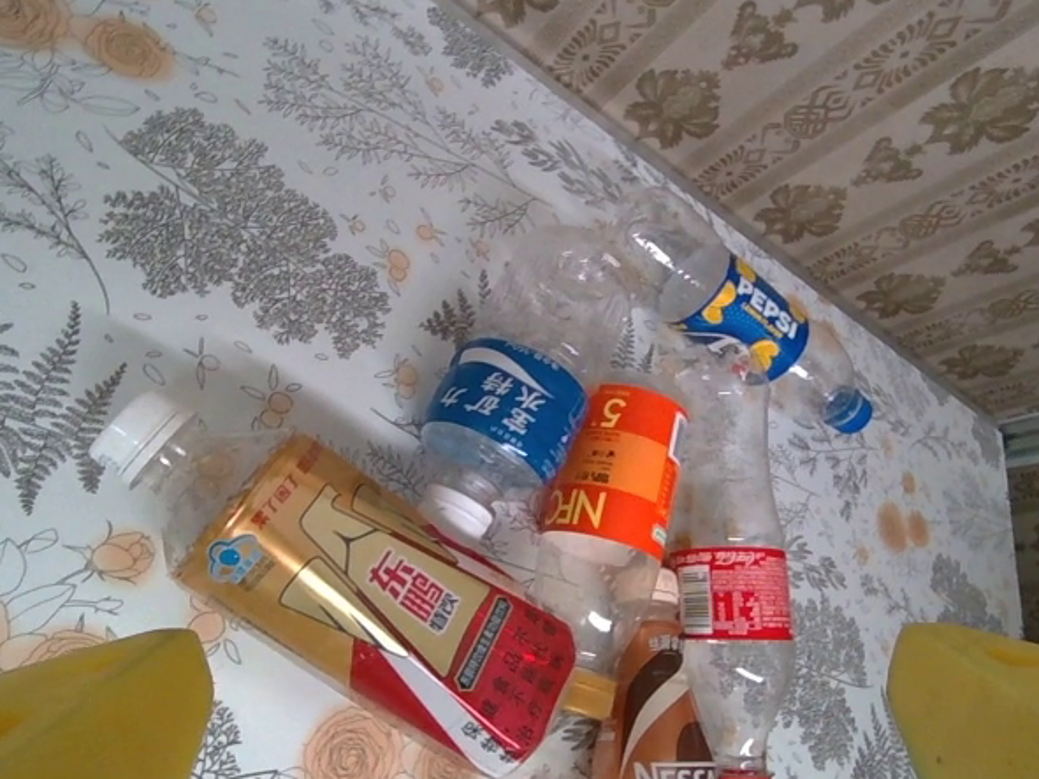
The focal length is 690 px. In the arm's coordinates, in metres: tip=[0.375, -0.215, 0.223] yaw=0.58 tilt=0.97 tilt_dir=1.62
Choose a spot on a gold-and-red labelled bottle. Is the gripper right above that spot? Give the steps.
Gold-and-red labelled bottle: pixel (370, 611)
Going straight down, the gripper lands at: (214, 658)
Gap right in the image ≈ 0.032 m
Gap up in the image ≈ 0.015 m
Image right, in the arm's axes = (cos(yaw), sin(yaw)) = (cos(0.58), sin(0.58)) = (0.836, 0.548)
Image up, in the arm's axes = (-sin(yaw), cos(yaw)) = (-0.548, 0.836)
Move = gap right × image right + gap up × image up = 0.032 × (0.836, 0.548) + 0.015 × (-0.548, 0.836) = (0.019, 0.030) m
Goal = tip + move = (0.375, -0.215) + (0.019, 0.030) = (0.394, -0.185) m
Length of the move = √(0.019² + 0.030²) = 0.036 m
Lined up (within 0.02 m)? 0.036 ≥ 0.02, so no
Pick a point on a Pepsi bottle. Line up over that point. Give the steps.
Pepsi bottle: pixel (732, 312)
Going straight down, the gripper lands at: (214, 658)
Gap right in the image ≈ 0.243 m
Gap up in the image ≈ 0.187 m
Image right, in the arm's axes = (cos(yaw), sin(yaw)) = (cos(0.58), sin(0.58)) = (0.836, 0.548)
Image up, in the arm's axes = (-sin(yaw), cos(yaw)) = (-0.548, 0.836)
Move = gap right × image right + gap up × image up = 0.243 × (0.836, 0.548) + 0.187 × (-0.548, 0.836) = (0.101, 0.289) m
Goal = tip + move = (0.375, -0.215) + (0.101, 0.289) = (0.476, 0.074) m
Length of the move = √(0.101² + 0.289²) = 0.306 m
Lined up before the move (within 0.02 m)? 0.306 ≥ 0.02, so no
